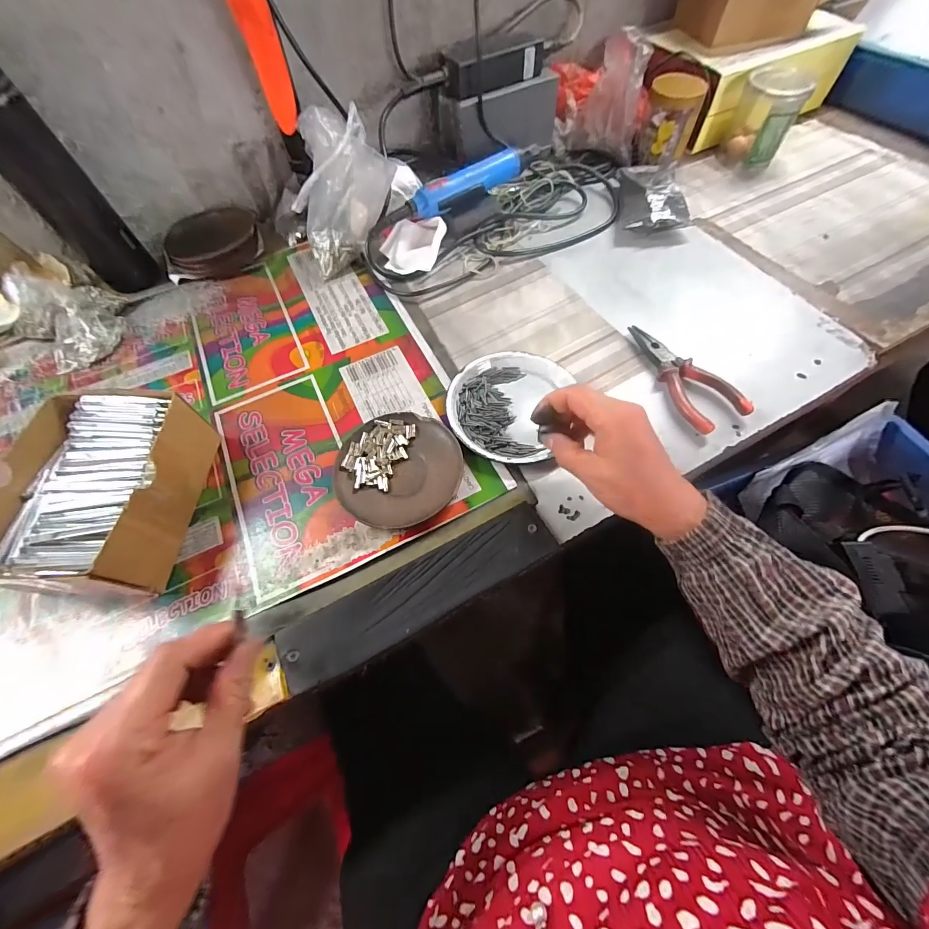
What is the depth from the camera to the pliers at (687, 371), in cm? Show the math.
Edges: (628, 327), (753, 411)
Actual size across the view: about 15.7 cm
Apparent size = sqrt((753 - 628)^2 + (411 - 327)^2) = 151 px
Focal length: about 390 px
Depth = focal length * actual size / apparent size = 390 * 15.7 / 151 = 40.5 cm
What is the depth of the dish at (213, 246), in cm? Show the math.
Edges: (162, 244), (263, 244)
Actual size across the view: about 13.5 cm
Apparent size = 263 - 162 = 101 px
Depth = focal length * actual size / apparent size = 390 * 13.5 / 101 = 52.1 cm
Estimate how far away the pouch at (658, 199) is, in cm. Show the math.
Edges: (618, 214), (690, 214)
Actual size across the view: about 9.9 cm
Apparent size = 690 - 618 = 72 px
Depth = focal length * actual size / apparent size = 390 * 9.9 / 72 = 53.6 cm
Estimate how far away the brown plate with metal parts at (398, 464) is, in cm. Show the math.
Edges: (334, 471), (464, 471)
Actual size across the view: about 12.0 cm
Apparent size = 464 - 334 = 130 px
Depth = focal length * actual size / apparent size = 390 * 12.0 / 130 = 36.0 cm
